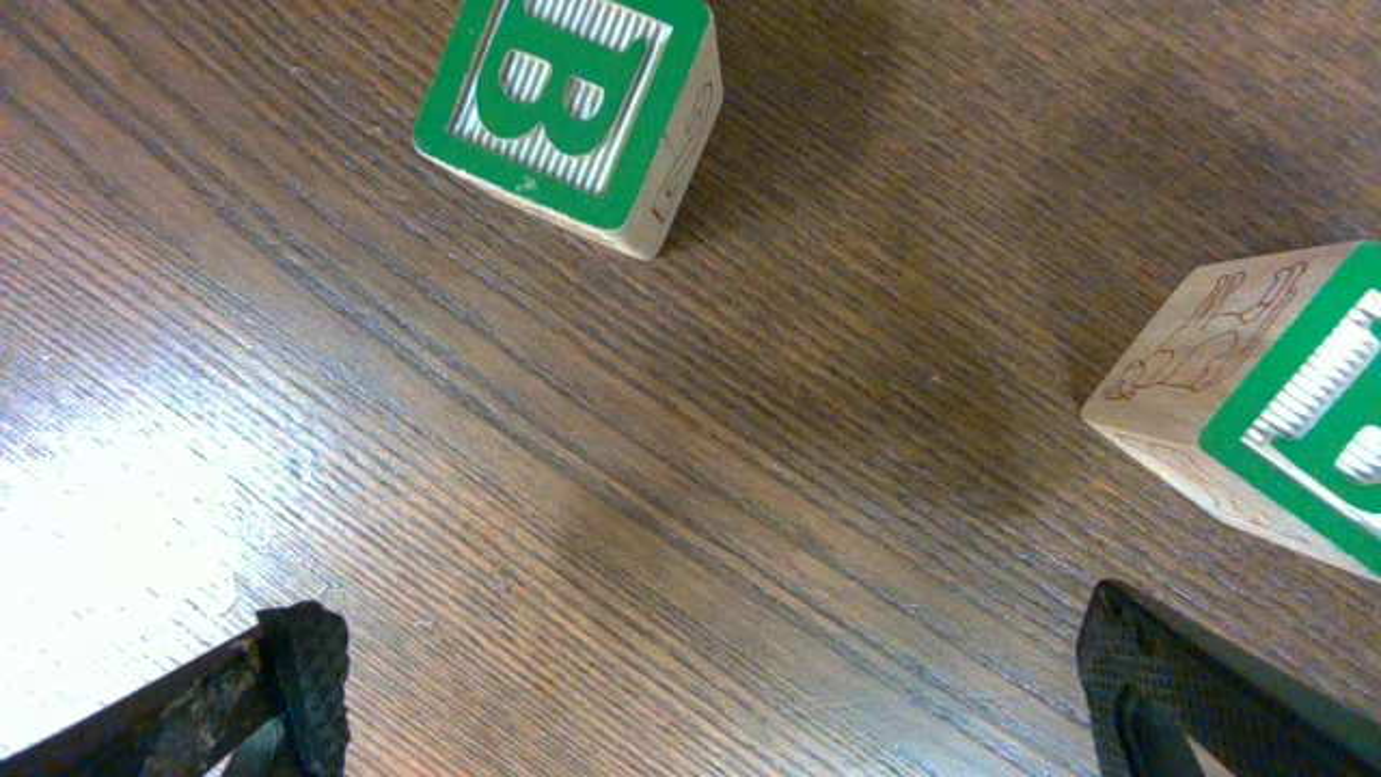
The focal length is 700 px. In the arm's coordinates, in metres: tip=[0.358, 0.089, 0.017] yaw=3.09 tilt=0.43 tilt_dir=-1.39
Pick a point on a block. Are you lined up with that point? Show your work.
Block: pixel (577, 87)
Spot straight below the gripper: (702, 582)
Error right in the image ≈ -0.014 m
Error up in the image ≈ 0.071 m
Image right, in the arm's axes = (cos(yaw), sin(yaw)) = (cos(3.09), sin(3.09)) = (-0.999, 0.052)
Image up, in the arm's axes = (-sin(yaw), cos(yaw)) = (-0.052, -0.999)
Move = error right * image right + error up * image up = -0.014 * (-0.999, 0.052) + 0.071 * (-0.052, -0.999) = (0.010, -0.072) m
New position = tip + move = (0.358, 0.089) + (0.010, -0.072) = (0.368, 0.017) m
Length of the move = sqrt(0.010^2 + (-0.072)^2) = 0.073 m
Lined up (within 0.02 m)? 0.073 >= 0.02, so no
